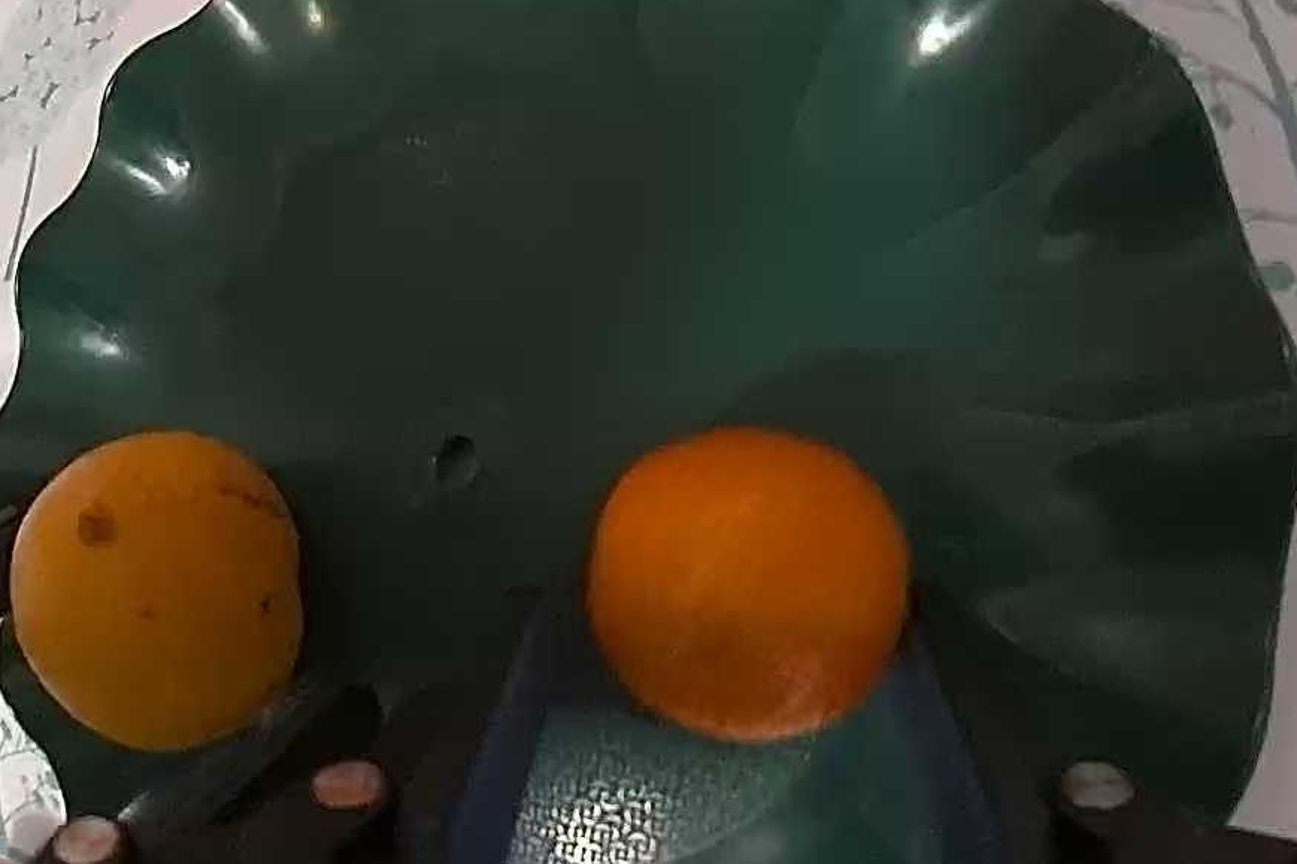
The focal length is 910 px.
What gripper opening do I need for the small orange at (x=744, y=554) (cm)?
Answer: 3.8 cm
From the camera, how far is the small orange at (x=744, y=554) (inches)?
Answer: 3.9 in
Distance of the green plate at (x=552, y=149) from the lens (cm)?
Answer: 15.2 cm
